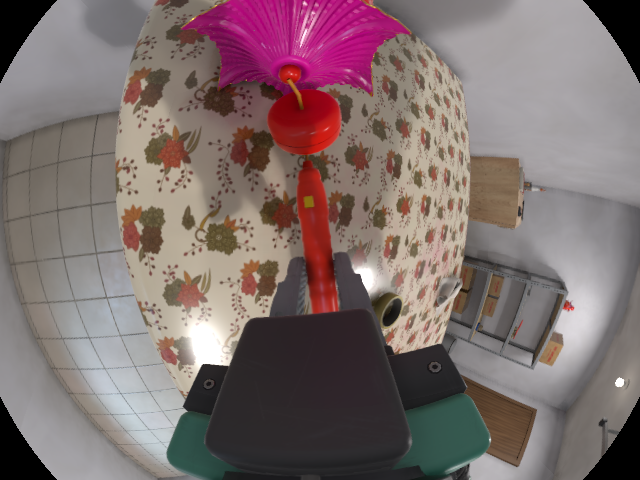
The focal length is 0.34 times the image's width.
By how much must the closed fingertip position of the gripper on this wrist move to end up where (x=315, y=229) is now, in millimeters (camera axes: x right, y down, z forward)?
(-3, -26, -15)

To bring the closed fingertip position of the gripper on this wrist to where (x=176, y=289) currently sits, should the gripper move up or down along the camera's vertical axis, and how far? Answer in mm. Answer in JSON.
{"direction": "down", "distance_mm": 22}

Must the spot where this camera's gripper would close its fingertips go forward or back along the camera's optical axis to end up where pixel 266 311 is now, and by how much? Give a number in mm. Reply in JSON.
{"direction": "forward", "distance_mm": 33}

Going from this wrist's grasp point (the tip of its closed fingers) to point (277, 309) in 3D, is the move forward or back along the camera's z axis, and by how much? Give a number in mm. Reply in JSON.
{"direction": "back", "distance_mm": 65}

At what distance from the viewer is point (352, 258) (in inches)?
9.95

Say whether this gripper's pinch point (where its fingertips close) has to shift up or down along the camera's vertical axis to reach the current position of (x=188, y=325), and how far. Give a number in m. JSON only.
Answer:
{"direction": "down", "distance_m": 0.058}

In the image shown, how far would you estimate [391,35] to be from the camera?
3.21 inches

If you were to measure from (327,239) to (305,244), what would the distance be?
0.02 m

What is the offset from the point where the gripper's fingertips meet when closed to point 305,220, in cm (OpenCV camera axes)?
(-1.0, -3.3, -1.4)

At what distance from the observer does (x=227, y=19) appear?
69 mm

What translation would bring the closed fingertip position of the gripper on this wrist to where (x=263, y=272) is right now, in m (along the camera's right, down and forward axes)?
(-0.052, 0.011, 0.024)

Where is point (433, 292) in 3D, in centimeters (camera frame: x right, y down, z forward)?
(25.4, 11.8, 42.5)

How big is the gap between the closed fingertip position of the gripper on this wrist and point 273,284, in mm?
60

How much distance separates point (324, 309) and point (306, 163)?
11.1 centimetres

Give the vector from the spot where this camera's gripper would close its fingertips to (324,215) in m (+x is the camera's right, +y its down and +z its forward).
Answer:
(0.003, -0.037, -0.013)

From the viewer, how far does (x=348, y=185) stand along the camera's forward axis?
22.9 cm

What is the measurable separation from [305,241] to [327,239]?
0.053ft

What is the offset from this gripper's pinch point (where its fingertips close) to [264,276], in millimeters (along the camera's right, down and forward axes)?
(-51, 15, 25)

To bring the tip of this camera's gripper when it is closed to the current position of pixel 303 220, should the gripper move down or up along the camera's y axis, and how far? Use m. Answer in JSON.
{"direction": "up", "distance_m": 0.033}

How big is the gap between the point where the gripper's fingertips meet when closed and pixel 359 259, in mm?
105
